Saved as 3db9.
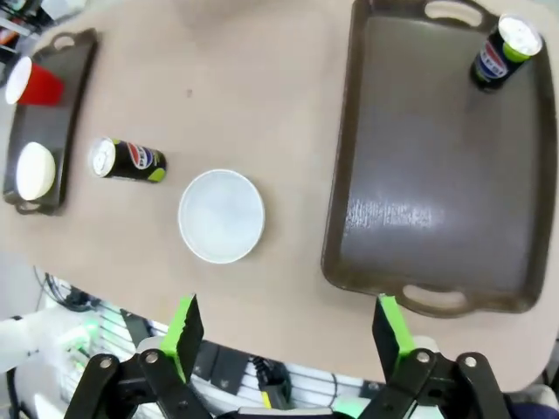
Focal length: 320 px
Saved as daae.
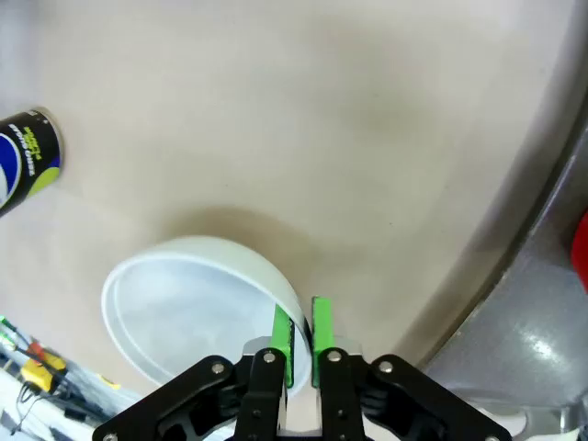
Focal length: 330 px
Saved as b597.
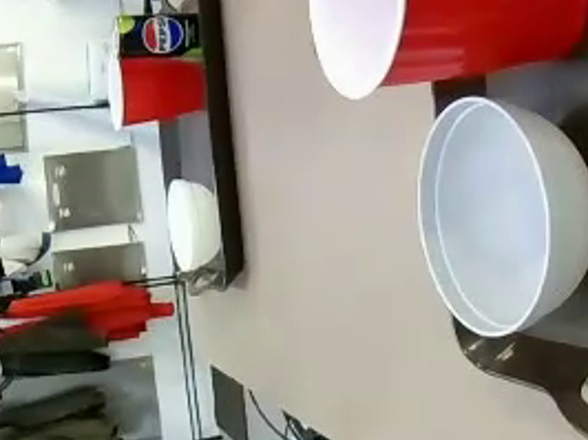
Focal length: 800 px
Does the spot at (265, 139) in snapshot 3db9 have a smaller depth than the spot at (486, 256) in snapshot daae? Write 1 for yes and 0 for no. 0
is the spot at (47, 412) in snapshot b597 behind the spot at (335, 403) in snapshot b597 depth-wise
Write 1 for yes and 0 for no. 1
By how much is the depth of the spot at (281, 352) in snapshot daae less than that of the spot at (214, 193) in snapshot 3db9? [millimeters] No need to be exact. 305 millimetres
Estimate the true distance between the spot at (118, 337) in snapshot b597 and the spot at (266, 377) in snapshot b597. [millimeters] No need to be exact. 3327 millimetres
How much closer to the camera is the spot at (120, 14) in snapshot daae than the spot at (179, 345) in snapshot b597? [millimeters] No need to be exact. 4382 millimetres
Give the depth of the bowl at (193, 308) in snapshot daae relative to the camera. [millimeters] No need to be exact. 177 millimetres
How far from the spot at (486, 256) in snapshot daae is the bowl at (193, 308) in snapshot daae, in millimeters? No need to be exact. 168 millimetres
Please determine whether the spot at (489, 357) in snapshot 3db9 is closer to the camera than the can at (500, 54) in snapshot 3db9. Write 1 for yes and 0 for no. 0
